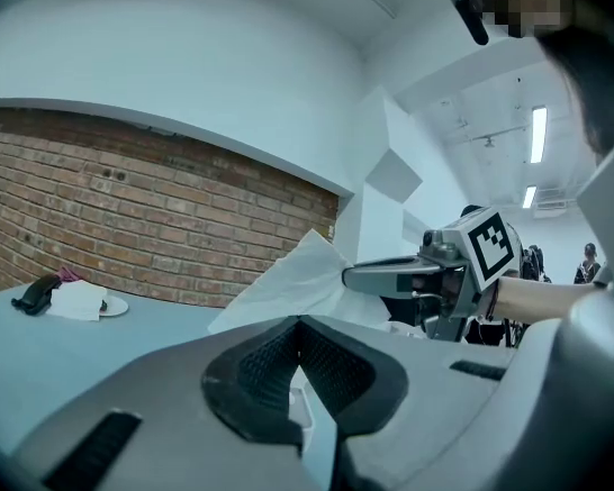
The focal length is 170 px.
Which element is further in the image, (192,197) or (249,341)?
(192,197)

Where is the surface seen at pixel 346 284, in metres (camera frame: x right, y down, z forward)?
(0.047, 0.046, 0.196)

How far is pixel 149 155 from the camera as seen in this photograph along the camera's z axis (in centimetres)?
46.8

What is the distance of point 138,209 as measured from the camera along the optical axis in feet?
1.539

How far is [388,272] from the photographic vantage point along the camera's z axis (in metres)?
0.170

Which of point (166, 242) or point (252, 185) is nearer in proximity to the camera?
point (166, 242)

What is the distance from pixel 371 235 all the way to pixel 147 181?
3.461ft

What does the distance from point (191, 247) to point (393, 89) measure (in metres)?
1.546

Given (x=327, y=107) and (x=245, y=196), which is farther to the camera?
(x=327, y=107)

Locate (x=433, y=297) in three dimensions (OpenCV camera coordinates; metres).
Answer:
(0.134, 0.056, 0.156)

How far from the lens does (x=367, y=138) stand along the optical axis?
0.845 m

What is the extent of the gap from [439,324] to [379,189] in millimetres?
891

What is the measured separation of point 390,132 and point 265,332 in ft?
3.402

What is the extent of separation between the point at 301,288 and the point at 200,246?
0.598 m

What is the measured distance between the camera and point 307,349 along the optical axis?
0.314 feet

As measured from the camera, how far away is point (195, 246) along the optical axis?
59.8cm

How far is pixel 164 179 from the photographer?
51.7 cm

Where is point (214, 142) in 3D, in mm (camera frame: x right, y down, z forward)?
(-370, -416, 554)

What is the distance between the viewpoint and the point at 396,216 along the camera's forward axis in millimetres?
984

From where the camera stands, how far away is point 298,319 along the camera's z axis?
0.106m

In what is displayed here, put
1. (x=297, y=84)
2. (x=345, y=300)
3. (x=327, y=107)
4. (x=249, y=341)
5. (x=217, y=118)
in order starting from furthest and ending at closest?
(x=327, y=107) > (x=297, y=84) > (x=217, y=118) > (x=345, y=300) > (x=249, y=341)

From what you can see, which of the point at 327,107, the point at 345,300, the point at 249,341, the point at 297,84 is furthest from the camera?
the point at 327,107

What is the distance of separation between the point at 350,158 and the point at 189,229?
0.885 metres
